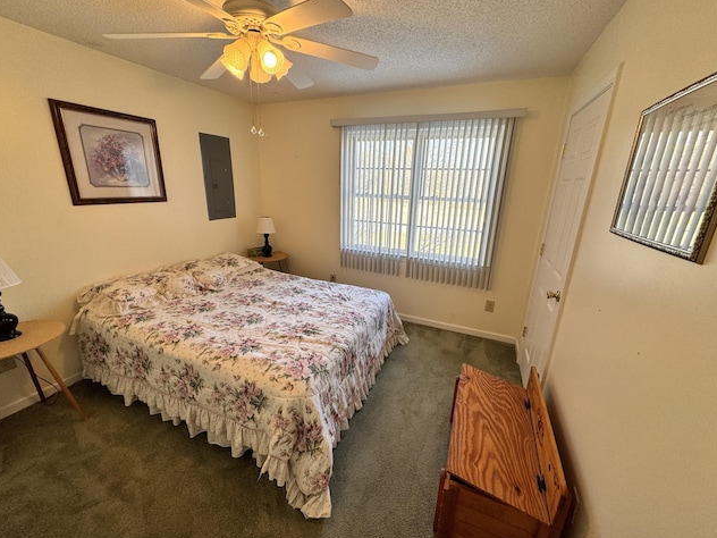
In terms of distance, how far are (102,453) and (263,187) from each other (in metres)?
2.97

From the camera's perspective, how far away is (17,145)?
1.74 metres

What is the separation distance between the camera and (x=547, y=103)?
7.74 feet

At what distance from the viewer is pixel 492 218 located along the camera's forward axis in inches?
105

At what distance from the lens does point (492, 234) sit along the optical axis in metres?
2.70

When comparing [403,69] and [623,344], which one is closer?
[623,344]

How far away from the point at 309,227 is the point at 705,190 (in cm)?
326

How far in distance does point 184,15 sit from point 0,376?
8.23 feet

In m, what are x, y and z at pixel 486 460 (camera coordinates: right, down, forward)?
(0.55, 0.83, 1.24)

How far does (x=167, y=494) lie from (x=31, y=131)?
2.34 m

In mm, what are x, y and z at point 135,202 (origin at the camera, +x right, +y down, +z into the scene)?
(-1888, -560, 2374)

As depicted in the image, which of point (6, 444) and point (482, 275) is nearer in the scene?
point (6, 444)

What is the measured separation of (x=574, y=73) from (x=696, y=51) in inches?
68.9

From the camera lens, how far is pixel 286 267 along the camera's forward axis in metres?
3.89

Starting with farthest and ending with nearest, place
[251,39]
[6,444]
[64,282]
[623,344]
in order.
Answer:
[64,282]
[6,444]
[251,39]
[623,344]

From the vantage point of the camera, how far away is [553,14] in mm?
1490

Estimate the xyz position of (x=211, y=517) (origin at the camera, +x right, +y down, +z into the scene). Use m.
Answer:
(-0.70, 1.17, 1.33)

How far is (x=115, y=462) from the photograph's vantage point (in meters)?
1.56

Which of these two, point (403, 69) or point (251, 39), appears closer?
point (251, 39)

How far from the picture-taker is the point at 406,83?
2559 mm

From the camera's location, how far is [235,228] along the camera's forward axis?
339 centimetres

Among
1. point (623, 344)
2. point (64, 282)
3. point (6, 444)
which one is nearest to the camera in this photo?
point (623, 344)

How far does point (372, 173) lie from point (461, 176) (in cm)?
90
